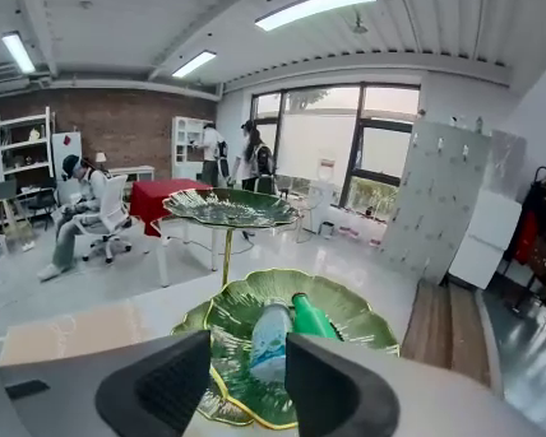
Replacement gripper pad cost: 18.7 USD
Question: What is the true 3D distance from the point at (217,207) to the green bottle @ (313,319)?
Answer: About 0.6 feet

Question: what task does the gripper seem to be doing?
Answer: Picking or placing bottles on a dish

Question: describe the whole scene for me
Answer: A gripper is close to a tiered stand of leaf-like dishes, on a pale surface in a bright, open room. Behind it are a red-covered table, a person seated in a white office chair, and people standing near large windows. There's a brick wall at the left and white shelving at the back.

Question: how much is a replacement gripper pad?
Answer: 18.7 USD

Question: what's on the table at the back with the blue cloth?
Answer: The cloth on that table is red, not blue, and I can't make out anything clearly on it.

